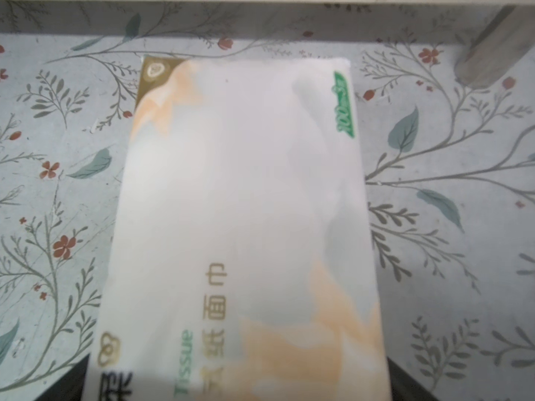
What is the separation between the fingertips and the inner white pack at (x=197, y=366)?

3.8 cm

